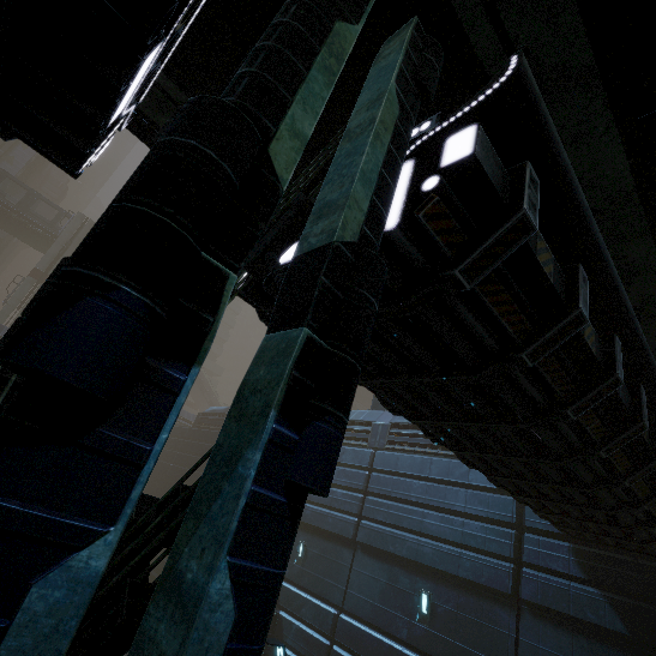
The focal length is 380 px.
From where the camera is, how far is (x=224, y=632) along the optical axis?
133 centimetres

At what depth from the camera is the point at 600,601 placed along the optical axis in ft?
33.0

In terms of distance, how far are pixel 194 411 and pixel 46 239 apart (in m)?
32.8

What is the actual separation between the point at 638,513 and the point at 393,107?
339 inches

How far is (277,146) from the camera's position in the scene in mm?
1825

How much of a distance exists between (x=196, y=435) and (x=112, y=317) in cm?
2929

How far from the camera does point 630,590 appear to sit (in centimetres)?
984

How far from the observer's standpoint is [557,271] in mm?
3665

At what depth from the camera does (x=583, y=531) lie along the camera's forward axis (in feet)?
30.4

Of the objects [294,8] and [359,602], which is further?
[359,602]

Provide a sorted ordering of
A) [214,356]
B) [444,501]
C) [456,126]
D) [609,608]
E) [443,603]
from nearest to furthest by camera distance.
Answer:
[456,126], [609,608], [443,603], [444,501], [214,356]

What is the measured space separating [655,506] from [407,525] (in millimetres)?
8656

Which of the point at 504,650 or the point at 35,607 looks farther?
the point at 504,650

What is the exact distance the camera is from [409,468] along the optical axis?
15.4 metres

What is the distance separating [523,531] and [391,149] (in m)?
13.4

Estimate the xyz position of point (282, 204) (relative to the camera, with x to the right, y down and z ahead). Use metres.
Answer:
(-0.43, -1.15, 3.53)

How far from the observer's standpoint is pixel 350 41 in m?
2.39

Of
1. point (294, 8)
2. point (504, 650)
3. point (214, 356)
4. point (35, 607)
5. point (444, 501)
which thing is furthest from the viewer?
point (214, 356)

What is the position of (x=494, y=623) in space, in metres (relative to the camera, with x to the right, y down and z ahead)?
(4.72, 8.42, 11.34)

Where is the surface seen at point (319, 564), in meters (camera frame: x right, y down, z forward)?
(-0.40, 9.74, 15.96)

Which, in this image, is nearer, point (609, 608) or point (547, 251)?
point (547, 251)

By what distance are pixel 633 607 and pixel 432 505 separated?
5.66 m

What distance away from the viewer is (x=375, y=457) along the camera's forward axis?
54.6ft
